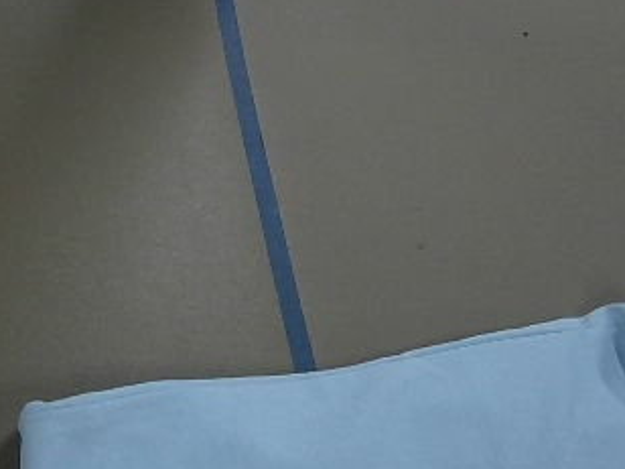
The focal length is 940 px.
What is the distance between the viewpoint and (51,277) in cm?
36.0

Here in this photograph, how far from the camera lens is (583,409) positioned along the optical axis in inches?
17.30

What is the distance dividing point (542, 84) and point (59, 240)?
0.30 m

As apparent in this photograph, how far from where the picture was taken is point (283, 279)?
40.6cm

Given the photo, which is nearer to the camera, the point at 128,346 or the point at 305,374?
the point at 128,346

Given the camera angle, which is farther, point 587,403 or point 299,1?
point 299,1

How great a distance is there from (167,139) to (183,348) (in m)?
0.10

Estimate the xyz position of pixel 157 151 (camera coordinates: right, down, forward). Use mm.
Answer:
(-68, -37, 409)

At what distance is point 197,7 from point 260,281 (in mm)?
148

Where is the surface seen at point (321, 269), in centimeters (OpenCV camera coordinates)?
(0.4, 1.5, 41.7)

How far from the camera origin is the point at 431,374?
0.41 m

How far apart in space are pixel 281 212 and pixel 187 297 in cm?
6.5

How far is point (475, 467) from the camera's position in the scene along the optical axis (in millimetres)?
400

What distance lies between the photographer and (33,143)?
385mm

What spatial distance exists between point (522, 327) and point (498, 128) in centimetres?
11.6

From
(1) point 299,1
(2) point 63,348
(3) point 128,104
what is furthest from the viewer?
(1) point 299,1

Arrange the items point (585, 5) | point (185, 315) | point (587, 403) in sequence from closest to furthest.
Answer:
point (185, 315)
point (587, 403)
point (585, 5)

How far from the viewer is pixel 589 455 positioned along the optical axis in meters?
0.43

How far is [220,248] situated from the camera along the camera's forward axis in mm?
399

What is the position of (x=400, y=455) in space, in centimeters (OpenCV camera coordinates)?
(3.5, 9.0, 38.7)

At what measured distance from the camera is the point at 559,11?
1.899ft

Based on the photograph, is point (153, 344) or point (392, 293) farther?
point (392, 293)

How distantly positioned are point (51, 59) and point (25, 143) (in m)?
0.05
